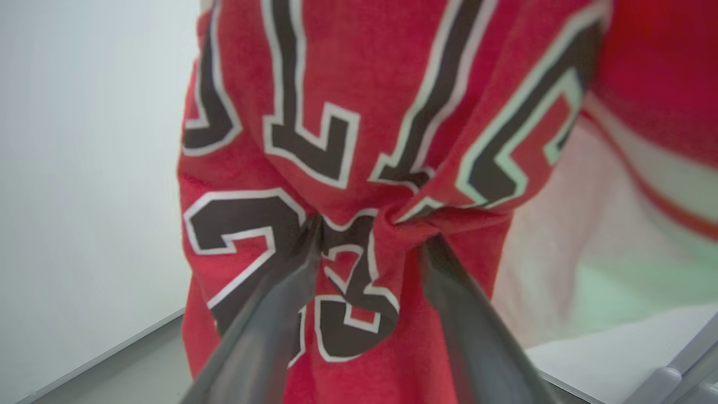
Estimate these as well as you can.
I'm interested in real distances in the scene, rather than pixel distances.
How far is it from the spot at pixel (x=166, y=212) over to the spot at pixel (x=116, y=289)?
~16.8 cm
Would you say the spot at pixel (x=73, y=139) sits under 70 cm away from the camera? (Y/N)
Y
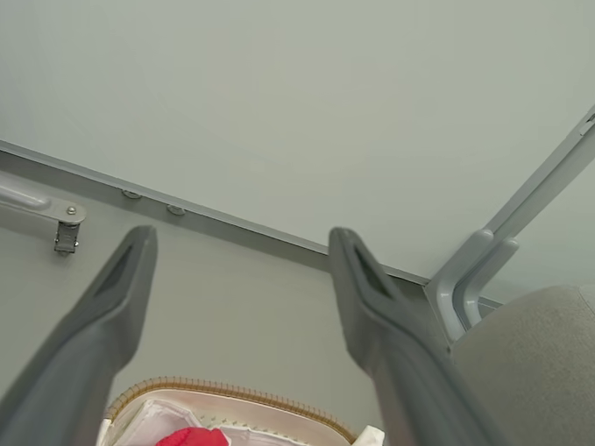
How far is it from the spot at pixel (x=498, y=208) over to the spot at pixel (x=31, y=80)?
~87.6 cm
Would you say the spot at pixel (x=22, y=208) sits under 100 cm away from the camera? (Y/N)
Y
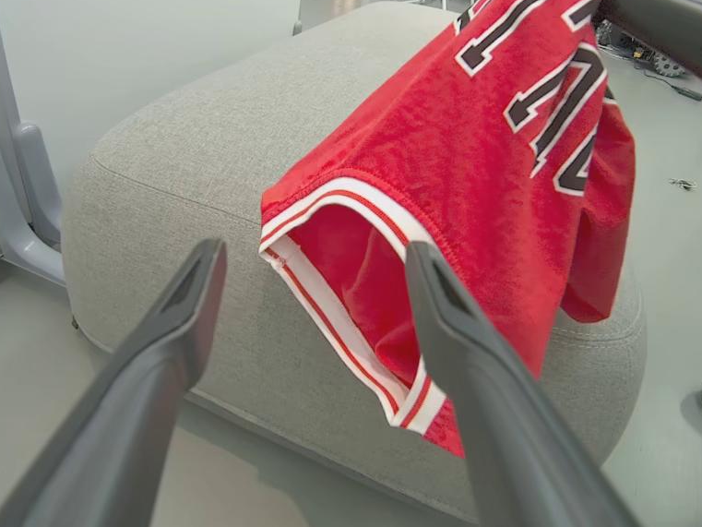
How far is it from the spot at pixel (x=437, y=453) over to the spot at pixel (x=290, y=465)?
~23.5 cm
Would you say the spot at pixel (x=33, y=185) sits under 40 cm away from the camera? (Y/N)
N
